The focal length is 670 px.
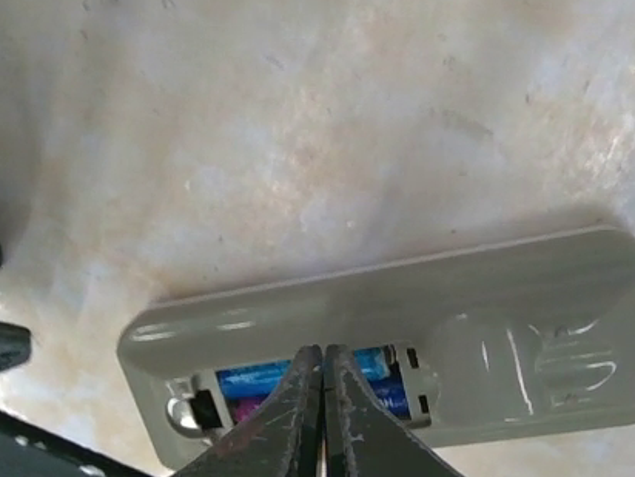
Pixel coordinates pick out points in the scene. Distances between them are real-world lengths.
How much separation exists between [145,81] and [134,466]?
0.387 feet

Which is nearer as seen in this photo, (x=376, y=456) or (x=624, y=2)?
(x=376, y=456)

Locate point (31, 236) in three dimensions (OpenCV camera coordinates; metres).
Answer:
(-0.078, 0.000, 0.184)

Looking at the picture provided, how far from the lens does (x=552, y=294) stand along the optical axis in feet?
0.472

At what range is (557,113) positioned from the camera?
0.491 feet

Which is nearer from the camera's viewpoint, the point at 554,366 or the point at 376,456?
the point at 376,456

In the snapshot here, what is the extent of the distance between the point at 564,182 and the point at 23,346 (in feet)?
0.453

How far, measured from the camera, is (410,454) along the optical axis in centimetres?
8.5

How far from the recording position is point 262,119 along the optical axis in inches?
6.38

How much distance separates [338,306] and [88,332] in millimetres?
79

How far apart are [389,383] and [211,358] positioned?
4.4cm

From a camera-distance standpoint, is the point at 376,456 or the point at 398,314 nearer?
the point at 376,456

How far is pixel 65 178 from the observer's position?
176 millimetres

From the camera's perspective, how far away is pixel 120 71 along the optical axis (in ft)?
0.538

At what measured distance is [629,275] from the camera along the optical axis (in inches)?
5.58

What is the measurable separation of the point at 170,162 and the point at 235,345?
4.8cm

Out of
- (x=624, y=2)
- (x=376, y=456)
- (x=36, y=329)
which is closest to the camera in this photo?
(x=376, y=456)

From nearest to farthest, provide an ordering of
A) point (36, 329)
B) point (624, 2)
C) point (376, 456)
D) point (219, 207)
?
point (376, 456) → point (624, 2) → point (219, 207) → point (36, 329)

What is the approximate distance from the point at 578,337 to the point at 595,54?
0.203 ft

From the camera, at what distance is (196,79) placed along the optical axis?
16.1 centimetres

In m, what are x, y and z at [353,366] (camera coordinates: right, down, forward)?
(0.007, 0.024, 0.126)

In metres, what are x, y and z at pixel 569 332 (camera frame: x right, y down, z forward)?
(0.056, 0.021, 0.145)

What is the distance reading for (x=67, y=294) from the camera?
0.189m
